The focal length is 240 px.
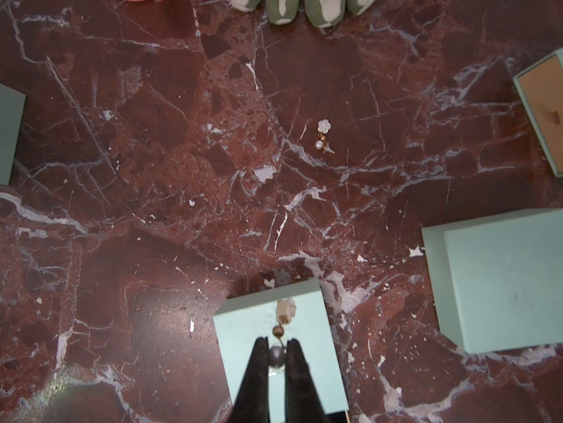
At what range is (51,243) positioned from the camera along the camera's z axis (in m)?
0.243

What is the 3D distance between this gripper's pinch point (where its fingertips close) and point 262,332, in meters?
0.108

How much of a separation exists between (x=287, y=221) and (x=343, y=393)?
0.458 feet

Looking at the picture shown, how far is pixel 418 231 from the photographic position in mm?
226

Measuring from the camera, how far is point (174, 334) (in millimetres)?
235

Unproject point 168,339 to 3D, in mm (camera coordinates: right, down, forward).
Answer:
(-114, 120, 235)

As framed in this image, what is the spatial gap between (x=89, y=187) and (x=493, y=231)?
0.370m

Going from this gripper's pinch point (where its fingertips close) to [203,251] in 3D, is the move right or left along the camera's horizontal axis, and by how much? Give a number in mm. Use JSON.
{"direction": "left", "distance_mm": 76}

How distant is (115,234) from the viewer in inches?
9.42

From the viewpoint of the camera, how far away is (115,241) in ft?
0.785

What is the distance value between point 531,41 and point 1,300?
0.577m

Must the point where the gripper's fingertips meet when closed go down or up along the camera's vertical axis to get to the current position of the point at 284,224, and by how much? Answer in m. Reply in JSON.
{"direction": "up", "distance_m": 0.040}

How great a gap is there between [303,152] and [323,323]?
0.143 meters

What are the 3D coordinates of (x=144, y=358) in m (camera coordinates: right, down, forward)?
(-0.139, 0.138, 0.236)

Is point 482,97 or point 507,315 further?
point 482,97

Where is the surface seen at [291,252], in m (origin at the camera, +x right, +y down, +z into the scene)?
(0.009, 0.037, 0.230)

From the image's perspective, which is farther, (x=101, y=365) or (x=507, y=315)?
(x=101, y=365)

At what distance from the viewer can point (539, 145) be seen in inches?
8.72

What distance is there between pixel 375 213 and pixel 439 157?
0.076m

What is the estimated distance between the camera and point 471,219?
0.726ft

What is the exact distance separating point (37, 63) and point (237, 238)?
27.8 cm

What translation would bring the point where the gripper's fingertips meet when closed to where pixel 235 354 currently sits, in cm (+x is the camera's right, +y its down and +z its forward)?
(-3.6, 5.9, 10.0)

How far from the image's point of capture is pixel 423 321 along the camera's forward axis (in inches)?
8.83

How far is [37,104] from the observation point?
0.246 metres

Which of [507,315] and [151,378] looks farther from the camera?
[151,378]
